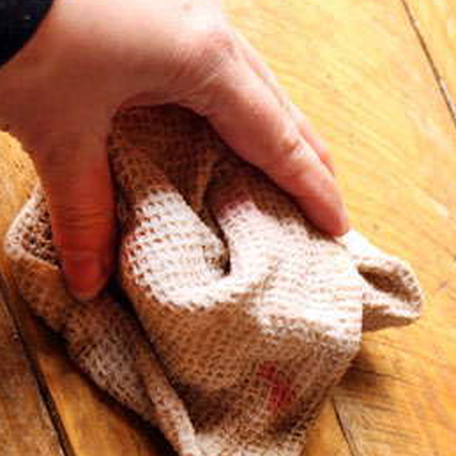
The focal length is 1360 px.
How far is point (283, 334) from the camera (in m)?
0.564
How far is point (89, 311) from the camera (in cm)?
56.6
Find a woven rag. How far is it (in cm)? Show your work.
Position in the image: (214, 308)
Endpoints: (112, 131), (299, 453)
Apparent size = sqrt((299 - 112)**2 + (453 - 131)**2) = 372 px
Physical size ~ 15.5 cm
Depth = focal length * physical size / apparent size = 1360 * 15.5 / 372 = 56.7 cm
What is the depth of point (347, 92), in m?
0.704
